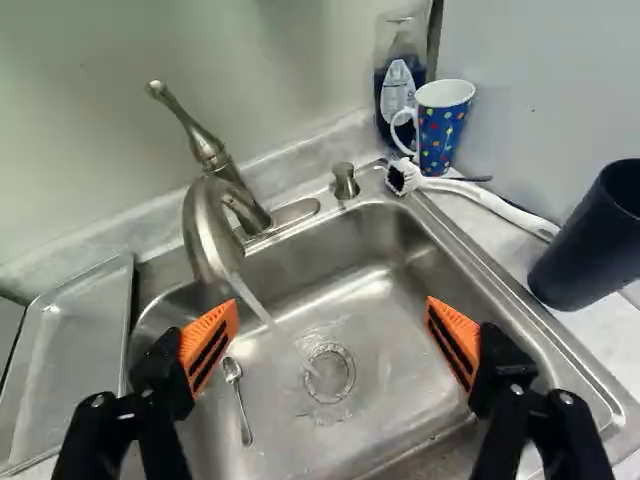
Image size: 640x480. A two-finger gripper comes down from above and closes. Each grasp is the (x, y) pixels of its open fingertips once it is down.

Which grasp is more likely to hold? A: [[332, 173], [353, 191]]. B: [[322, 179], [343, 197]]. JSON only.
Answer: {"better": "A", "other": "slips"}

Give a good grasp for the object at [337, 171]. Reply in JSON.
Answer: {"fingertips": [[330, 184], [360, 178]]}

